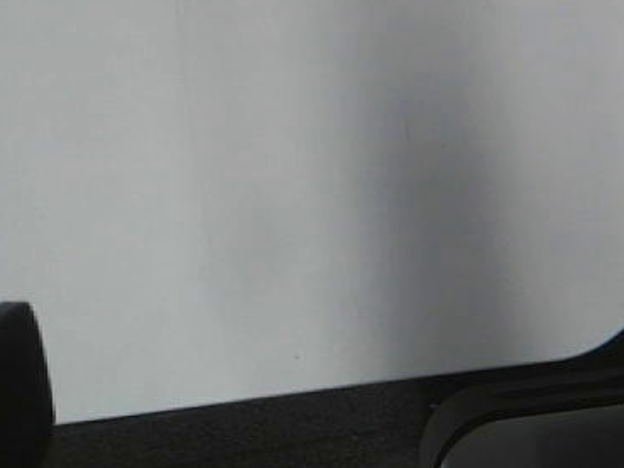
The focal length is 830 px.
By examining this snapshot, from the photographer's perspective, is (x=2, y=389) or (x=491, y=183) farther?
(x=491, y=183)

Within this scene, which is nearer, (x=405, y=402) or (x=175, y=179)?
(x=175, y=179)

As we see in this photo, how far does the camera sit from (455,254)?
1.074ft

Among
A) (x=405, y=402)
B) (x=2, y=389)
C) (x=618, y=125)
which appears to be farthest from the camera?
(x=405, y=402)

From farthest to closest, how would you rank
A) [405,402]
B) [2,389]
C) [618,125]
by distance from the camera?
[405,402], [618,125], [2,389]

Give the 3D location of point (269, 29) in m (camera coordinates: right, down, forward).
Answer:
(-0.017, -0.081, 0.327)

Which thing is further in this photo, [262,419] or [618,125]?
[262,419]

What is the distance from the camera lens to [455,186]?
32.7 cm

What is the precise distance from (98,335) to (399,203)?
0.125 metres

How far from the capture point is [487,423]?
0.843m

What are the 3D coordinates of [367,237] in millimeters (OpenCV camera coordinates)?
(22, 1, 328)

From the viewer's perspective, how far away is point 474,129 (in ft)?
1.069

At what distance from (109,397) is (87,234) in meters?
0.063

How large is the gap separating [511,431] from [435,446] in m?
0.082

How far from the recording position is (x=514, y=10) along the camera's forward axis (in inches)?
12.73

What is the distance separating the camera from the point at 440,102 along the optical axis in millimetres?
326

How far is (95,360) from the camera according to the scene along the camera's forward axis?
0.334 m

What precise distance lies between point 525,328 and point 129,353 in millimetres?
153

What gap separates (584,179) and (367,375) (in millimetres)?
115

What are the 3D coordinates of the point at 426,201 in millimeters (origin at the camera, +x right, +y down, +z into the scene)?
(45, -12, 327)

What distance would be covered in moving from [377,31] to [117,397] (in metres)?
0.173

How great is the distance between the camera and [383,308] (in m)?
0.329

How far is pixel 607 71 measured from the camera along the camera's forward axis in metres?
0.323
